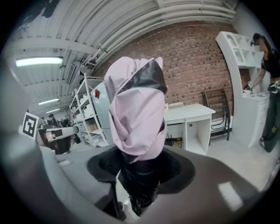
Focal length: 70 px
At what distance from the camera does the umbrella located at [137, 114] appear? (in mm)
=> 60 mm or so.
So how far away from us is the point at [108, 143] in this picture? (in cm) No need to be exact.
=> Depth: 137 cm.
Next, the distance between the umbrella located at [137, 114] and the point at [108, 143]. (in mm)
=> Straight line: 1660 mm.
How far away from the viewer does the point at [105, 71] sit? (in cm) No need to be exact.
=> It's roughly 166 cm from the lens.
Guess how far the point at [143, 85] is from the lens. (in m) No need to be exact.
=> 0.06 m or so.
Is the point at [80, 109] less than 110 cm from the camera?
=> no
